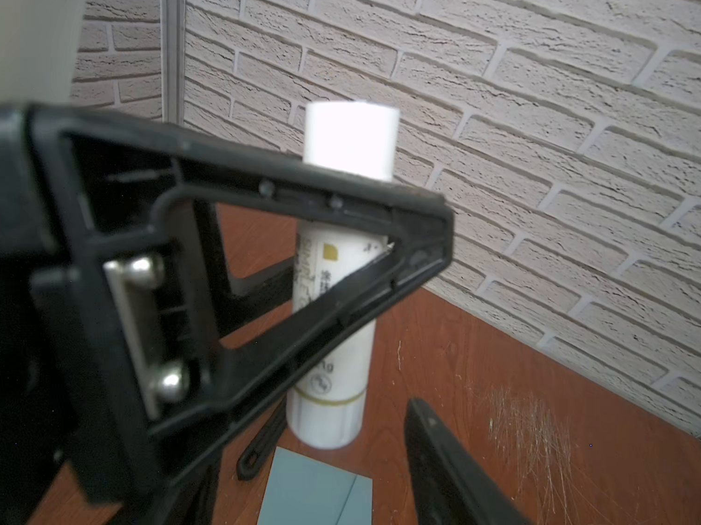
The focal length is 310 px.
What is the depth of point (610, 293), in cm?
52.2
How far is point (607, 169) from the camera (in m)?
0.460
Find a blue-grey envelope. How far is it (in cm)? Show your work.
Location: (316, 489)
Opposite edges: (266, 486), (372, 486)
Apparent span = 372 - 266 = 106 px
Real span ≈ 11.3 cm
Distance = focal length · real span / apparent span = 310 · 11.3 / 106 = 33.0 cm
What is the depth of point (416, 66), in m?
0.514
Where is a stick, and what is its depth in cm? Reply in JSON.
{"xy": [332, 392], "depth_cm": 8.7}
